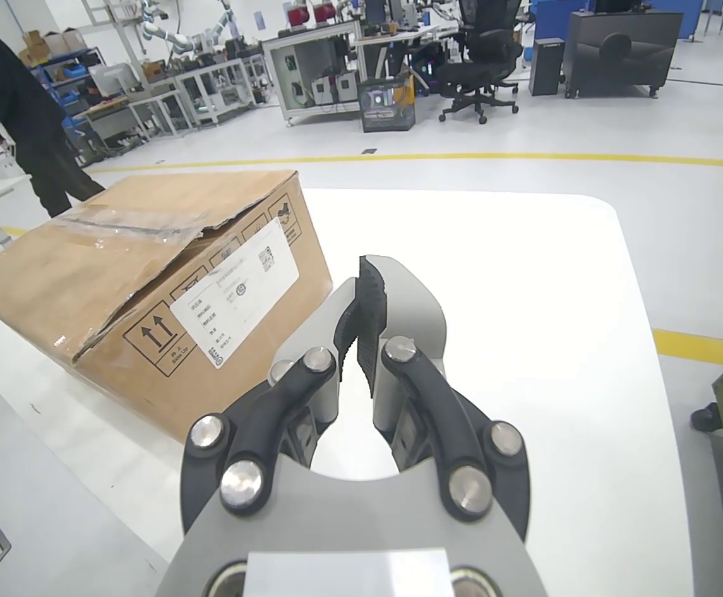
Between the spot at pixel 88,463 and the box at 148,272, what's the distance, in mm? About 242 millimetres.
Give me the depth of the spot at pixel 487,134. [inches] About 89.6 inches.
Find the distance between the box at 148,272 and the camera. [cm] About 20.6 centimetres.
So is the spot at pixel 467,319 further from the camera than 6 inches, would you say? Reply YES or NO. YES.
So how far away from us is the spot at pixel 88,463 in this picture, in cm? About 29.9 centimetres.
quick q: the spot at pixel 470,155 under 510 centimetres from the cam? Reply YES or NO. YES.
